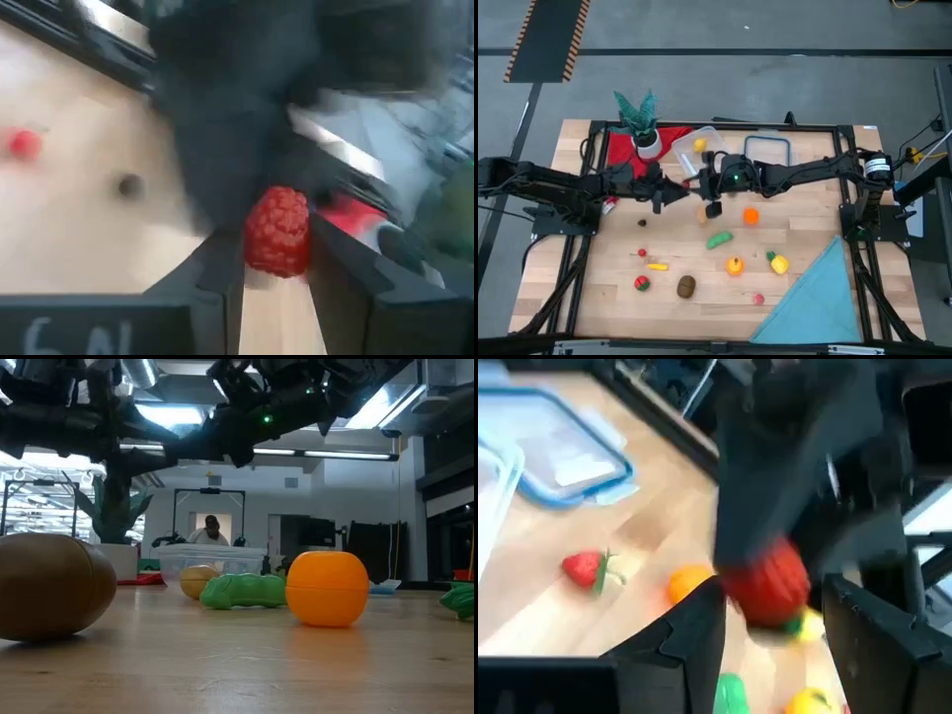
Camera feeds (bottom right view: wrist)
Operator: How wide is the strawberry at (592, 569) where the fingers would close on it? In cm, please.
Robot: Looks like 3.7 centimeters.
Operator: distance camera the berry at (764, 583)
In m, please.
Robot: Around 0.092 meters.
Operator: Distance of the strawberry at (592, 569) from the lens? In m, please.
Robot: The camera is 0.283 meters from the strawberry at (592, 569).
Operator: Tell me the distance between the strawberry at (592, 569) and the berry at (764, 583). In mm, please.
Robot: They're about 230 millimeters apart.
